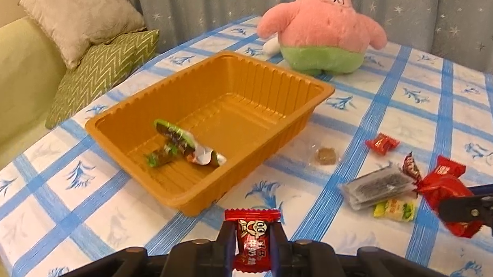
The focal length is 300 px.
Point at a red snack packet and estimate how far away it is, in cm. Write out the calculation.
Pixel: (253, 257)
Opposite edges: (252, 272), (253, 209)
Apparent span = √((253 - 252)² + (272 - 209)²) = 63 px
True span ≈ 3.1 cm
Depth = focal length × true span / apparent span = 300 × 3.1 / 63 = 14.8 cm
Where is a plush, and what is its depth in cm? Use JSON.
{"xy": [319, 28], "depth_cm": 46.2}
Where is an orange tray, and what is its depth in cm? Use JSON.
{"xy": [242, 107], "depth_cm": 47.7}
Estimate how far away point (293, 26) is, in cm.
48.0
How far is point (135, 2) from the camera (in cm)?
115.9
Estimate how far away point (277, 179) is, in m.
0.357
